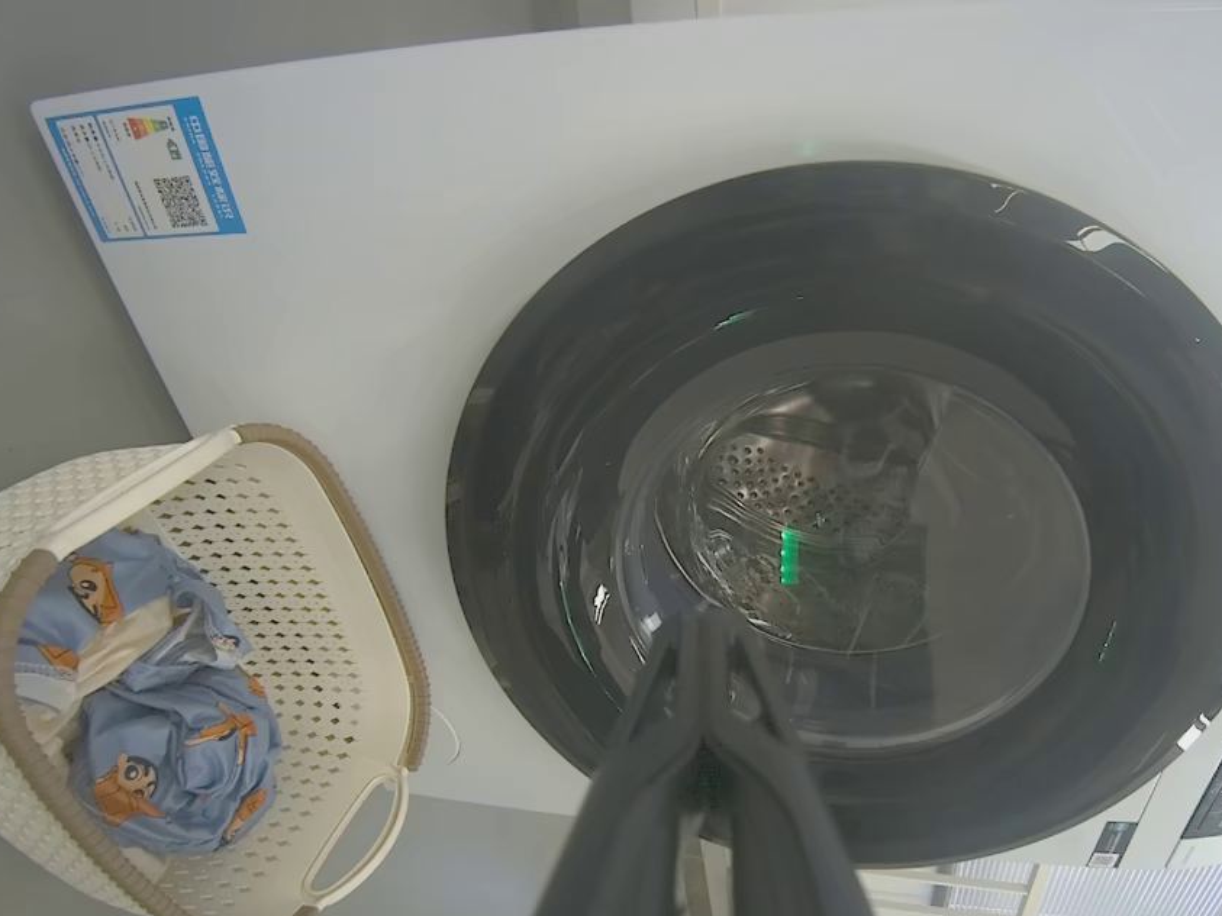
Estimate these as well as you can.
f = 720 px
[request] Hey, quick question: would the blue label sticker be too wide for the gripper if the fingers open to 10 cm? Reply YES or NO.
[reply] NO.
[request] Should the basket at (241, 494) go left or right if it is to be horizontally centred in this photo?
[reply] Right.
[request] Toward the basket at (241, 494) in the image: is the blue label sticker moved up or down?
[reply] Down.
